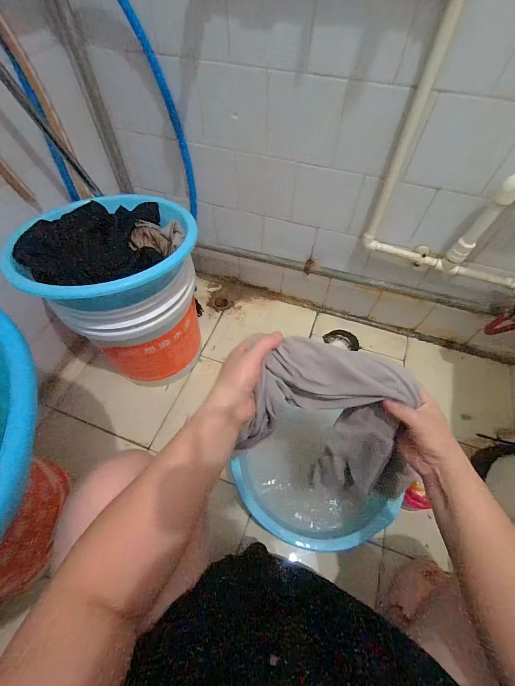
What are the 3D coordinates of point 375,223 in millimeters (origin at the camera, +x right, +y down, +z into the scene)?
(273, -277, 684)

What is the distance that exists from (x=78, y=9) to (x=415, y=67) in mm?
627

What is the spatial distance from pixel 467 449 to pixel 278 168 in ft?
2.918

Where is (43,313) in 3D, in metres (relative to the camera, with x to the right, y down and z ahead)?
(-0.553, -0.076, 0.762)

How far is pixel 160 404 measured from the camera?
871mm

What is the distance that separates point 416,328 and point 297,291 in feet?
1.317

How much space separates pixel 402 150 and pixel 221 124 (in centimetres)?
38.3

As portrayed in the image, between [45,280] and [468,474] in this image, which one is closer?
[468,474]

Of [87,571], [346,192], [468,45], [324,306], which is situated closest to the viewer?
[87,571]

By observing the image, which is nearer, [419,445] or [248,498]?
[419,445]

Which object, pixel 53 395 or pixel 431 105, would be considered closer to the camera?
pixel 431 105

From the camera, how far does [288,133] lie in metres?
0.628

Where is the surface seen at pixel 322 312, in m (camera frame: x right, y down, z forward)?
(0.225, -0.106, 1.029)

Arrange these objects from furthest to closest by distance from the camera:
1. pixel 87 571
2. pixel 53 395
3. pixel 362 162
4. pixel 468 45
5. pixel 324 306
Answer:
pixel 324 306
pixel 53 395
pixel 362 162
pixel 468 45
pixel 87 571

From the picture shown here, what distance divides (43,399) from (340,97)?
99.7 centimetres

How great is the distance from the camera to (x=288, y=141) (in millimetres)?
641

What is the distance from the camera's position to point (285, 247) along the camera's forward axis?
2.822ft

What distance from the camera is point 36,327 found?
29.62 inches

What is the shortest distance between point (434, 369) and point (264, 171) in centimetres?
74.1

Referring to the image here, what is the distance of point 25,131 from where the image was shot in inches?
23.58

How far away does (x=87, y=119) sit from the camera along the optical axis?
0.735m

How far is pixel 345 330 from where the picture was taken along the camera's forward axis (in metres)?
0.965

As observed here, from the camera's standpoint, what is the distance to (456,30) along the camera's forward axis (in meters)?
0.435
